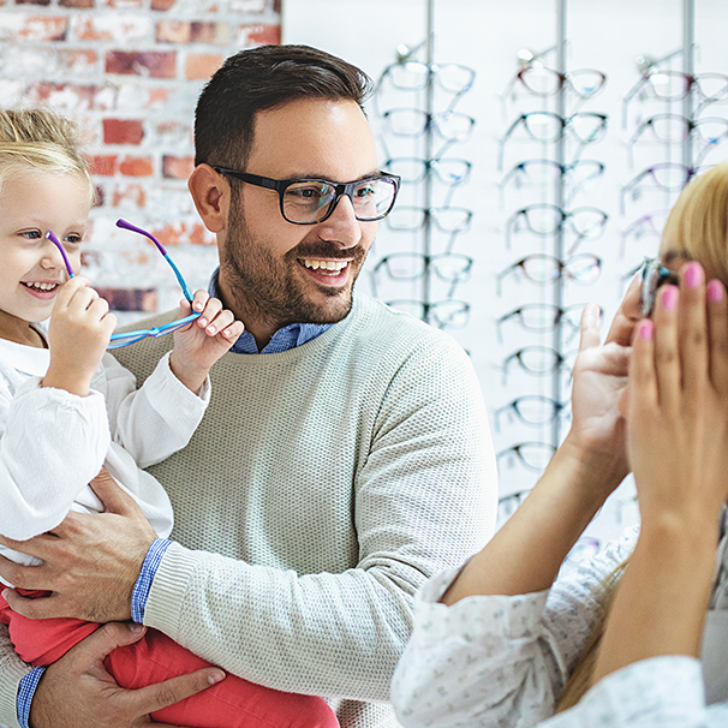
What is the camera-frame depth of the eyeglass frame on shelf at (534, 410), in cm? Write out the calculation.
Edge pixels: (494, 414), (564, 407)
Actual size across the line of sight ≈ 28.4 cm
Apparent size = sqrt((564 - 494)^2 + (414 - 407)^2) = 70 px
Focal length ≈ 690 px
Depth = focal length * actual size / apparent size = 690 * 28.4 / 70 = 279.9 cm
